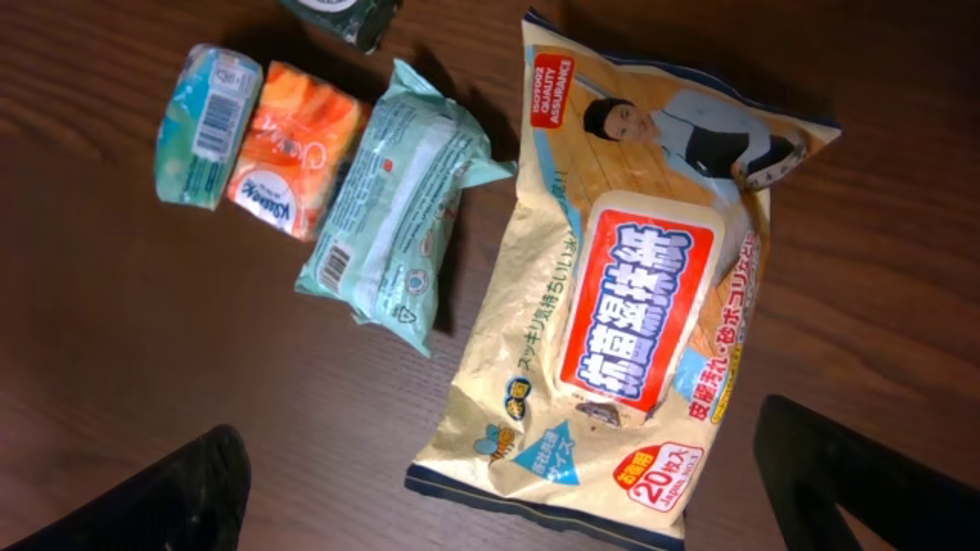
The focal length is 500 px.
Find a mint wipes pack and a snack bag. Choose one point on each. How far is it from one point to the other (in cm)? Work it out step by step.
Mint wipes pack: at (423, 153), depth ≈ 21.9 cm
Snack bag: at (590, 392), depth ≈ 21.5 cm
Offset across the image ≈ 12.7 cm
Depth offset = 21.9 − 21.5 = 0.4 cm
Distance = √(offset across the image² + depth offset²) = √(12.7² + 0.4²) = 12.7 cm
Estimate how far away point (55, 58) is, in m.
0.294
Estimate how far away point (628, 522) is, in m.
0.224
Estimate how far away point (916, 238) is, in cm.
21.3
